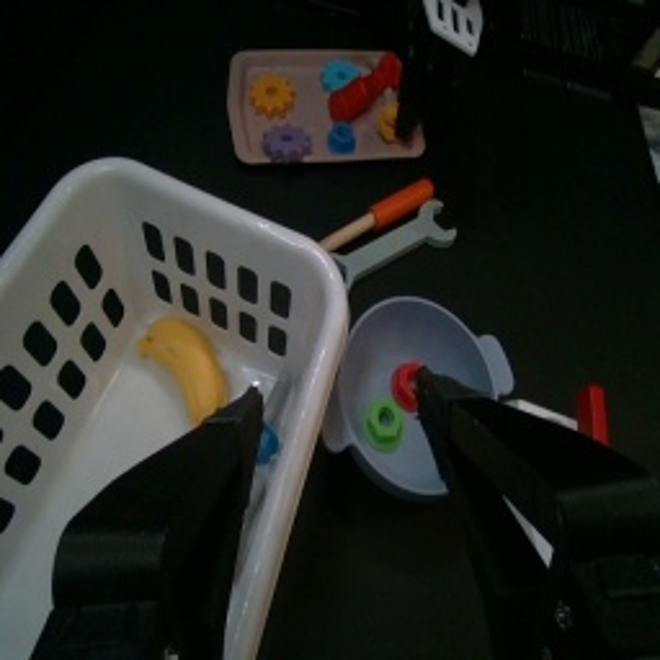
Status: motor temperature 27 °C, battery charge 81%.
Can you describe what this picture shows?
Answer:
Black gripper fingers reach over a dark surface holding a white basket with a banana in it, a grey bowl, a wrench and a pink tray of colourful toy parts.
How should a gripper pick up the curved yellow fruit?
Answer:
Gently, around its middle
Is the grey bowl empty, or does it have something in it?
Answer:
It has something in it
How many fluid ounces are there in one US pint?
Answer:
There are 16 US fluid ounces in one US pint.
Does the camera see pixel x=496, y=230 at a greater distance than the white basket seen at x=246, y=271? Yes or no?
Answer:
Yes
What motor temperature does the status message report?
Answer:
The motor temperature is 27 °C.
